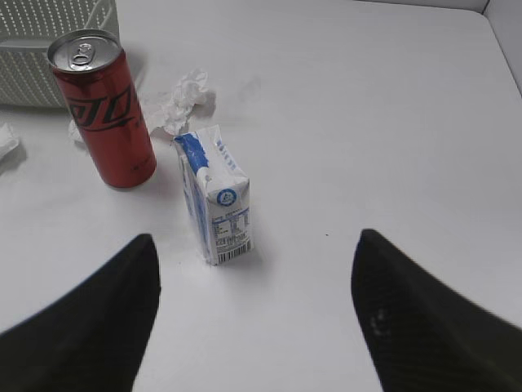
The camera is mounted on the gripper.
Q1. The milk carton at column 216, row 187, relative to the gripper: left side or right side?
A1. The answer is left.

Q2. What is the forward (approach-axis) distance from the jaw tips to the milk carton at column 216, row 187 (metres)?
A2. 0.149 metres or so.

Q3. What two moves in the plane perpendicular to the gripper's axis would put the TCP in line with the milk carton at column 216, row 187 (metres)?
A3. Move 0.026 metres to the left and 0.044 metres down.

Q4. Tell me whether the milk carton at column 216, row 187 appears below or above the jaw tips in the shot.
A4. In the shot, the milk carton at column 216, row 187 is above the jaw tips.

